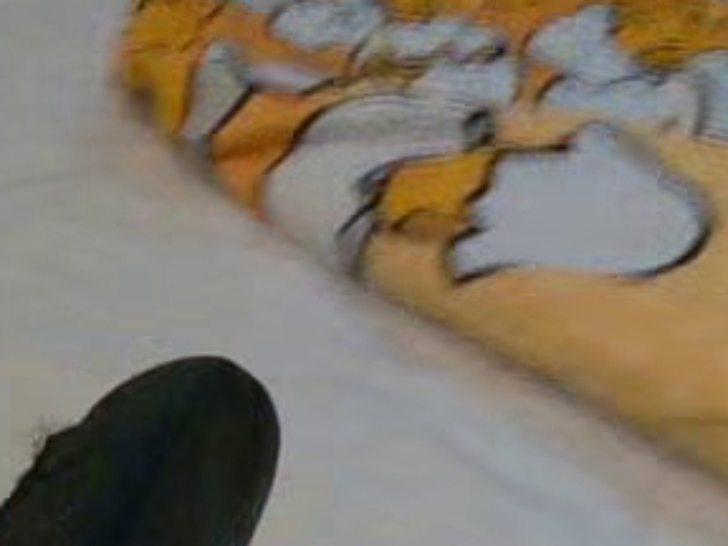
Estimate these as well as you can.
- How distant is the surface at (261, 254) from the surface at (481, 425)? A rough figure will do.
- 18 cm
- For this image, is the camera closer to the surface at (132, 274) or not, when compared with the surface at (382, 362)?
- no
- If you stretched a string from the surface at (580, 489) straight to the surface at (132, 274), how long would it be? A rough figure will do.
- 28 cm
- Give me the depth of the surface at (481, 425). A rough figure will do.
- 41 cm
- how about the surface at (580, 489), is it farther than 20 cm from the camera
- yes
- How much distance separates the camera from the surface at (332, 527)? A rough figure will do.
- 38 cm
